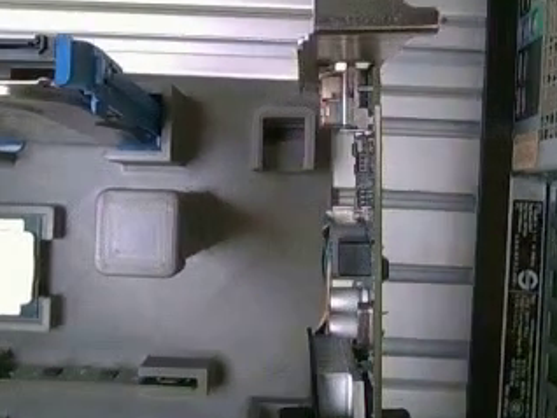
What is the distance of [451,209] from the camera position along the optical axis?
1.220ft

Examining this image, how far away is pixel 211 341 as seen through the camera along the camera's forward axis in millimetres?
371

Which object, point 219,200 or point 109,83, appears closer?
point 109,83

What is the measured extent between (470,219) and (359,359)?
0.840 ft

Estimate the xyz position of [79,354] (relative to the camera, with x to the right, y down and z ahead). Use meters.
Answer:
(-0.106, 0.077, 0.373)

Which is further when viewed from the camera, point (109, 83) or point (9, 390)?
point (9, 390)

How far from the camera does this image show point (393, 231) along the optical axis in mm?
373

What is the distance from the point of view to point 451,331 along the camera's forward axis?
0.372m

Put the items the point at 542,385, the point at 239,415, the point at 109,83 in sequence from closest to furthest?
the point at 109,83
the point at 542,385
the point at 239,415

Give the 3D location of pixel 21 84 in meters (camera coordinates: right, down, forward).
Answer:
(-0.083, -0.040, 0.222)

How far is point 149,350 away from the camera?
0.372 metres

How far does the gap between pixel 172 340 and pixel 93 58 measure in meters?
0.191

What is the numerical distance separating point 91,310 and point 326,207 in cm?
13.7

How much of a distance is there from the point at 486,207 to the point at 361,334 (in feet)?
0.786

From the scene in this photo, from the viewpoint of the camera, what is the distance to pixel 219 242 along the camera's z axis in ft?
1.217

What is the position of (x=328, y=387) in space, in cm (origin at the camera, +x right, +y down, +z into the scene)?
(0.9, 3.2, 12.6)

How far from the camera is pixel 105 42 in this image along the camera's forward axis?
0.380m

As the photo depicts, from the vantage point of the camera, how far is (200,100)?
0.373 meters

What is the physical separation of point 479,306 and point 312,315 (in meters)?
0.086

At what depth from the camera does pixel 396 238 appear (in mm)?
373

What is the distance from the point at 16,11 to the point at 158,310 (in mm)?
185

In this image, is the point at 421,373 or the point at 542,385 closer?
the point at 542,385

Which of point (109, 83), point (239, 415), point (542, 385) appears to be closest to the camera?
point (109, 83)
